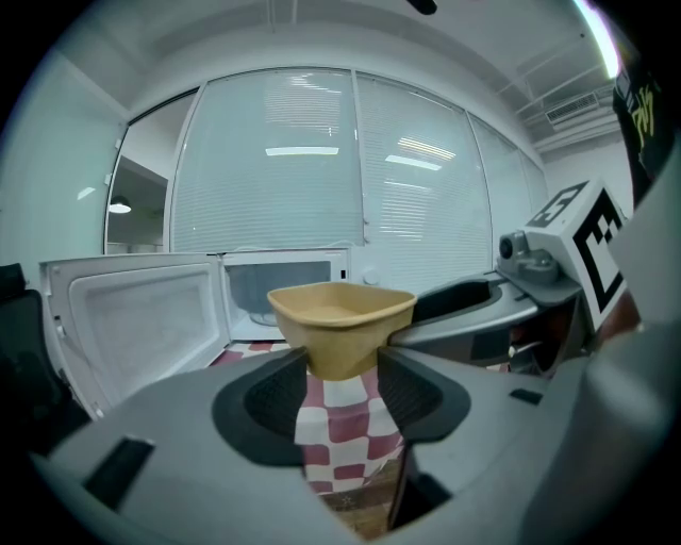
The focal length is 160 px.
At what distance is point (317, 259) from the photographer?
0.395 meters

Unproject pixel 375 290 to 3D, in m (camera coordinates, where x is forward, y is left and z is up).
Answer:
(0.187, -0.038, -0.022)

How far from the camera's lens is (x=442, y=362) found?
0.073 metres

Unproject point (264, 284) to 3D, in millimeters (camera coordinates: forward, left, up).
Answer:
(626, 326, -57)

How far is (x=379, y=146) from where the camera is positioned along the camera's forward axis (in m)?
0.788

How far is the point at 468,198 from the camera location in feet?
3.111

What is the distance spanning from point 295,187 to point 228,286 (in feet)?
1.902

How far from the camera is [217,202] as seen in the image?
65.5 centimetres

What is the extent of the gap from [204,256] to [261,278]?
34.0cm

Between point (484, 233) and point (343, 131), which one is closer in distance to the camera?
point (343, 131)

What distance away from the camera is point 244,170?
666 mm

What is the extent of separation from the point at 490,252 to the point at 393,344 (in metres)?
1.491

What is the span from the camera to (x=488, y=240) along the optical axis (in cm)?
102.0

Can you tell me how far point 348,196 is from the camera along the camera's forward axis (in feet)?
2.554

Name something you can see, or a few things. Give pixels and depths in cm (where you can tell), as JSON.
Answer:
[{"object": "microwave", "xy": [250, 292], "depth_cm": 56.8}, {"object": "container", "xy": [342, 315]}]

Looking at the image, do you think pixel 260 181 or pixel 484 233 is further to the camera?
pixel 484 233

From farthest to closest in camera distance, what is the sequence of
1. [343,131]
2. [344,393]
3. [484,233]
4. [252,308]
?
[484,233] → [343,131] → [252,308] → [344,393]

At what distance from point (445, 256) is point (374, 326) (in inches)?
41.31
